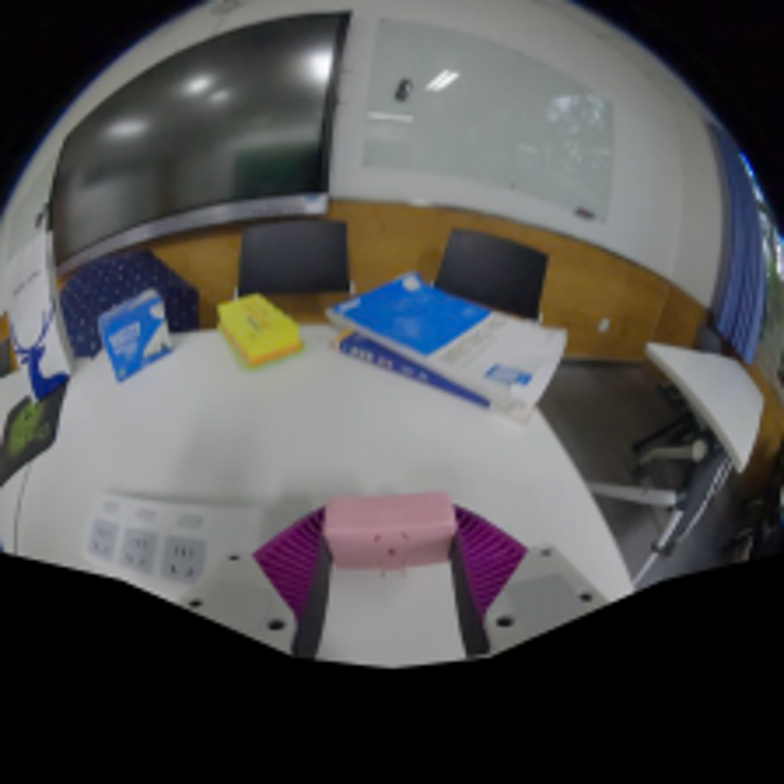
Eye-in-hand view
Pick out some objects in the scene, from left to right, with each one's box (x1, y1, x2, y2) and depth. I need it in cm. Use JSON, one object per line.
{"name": "white folding table", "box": [18, 326, 634, 662], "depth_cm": 27.3}
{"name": "yellow box", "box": [217, 294, 301, 364], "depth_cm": 36.1}
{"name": "black chair", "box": [238, 220, 350, 298], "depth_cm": 101.0}
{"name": "blue and white book", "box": [326, 273, 567, 420], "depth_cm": 36.6}
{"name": "blue and white book", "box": [332, 329, 490, 406], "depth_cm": 38.7}
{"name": "black chair", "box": [434, 231, 550, 318], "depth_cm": 109.0}

